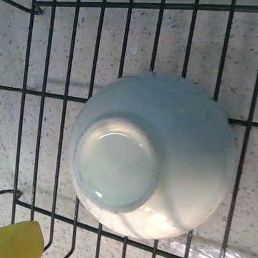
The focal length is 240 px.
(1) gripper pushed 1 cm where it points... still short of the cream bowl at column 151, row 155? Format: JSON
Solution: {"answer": true}
